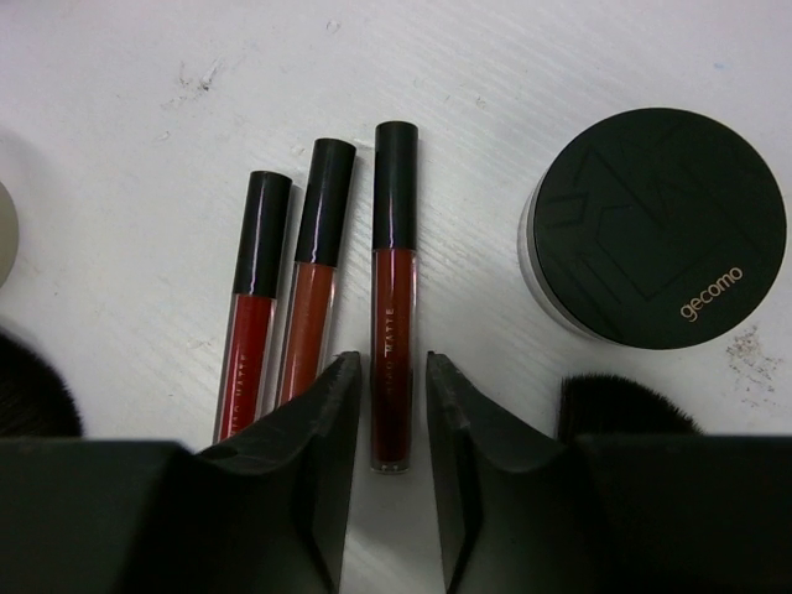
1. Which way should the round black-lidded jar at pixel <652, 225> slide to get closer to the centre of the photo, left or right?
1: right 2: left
2
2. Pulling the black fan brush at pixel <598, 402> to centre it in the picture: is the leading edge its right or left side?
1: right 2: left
2
